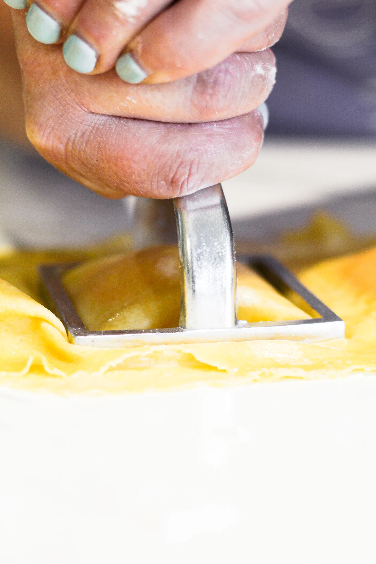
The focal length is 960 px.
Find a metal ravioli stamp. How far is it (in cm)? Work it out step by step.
Location: (202, 283)
Opposite edges: (42, 267), (344, 321)
Apparent span = sqrt((344 - 42)^2 + (321 - 267)^2) = 307 px
Real span ≈ 8.0 cm
Distance = focal length * real span / apparent span = 960 * 8.0 / 307 = 25.0 cm
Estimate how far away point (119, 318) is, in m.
0.264
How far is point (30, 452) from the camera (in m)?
0.220
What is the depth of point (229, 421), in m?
0.228
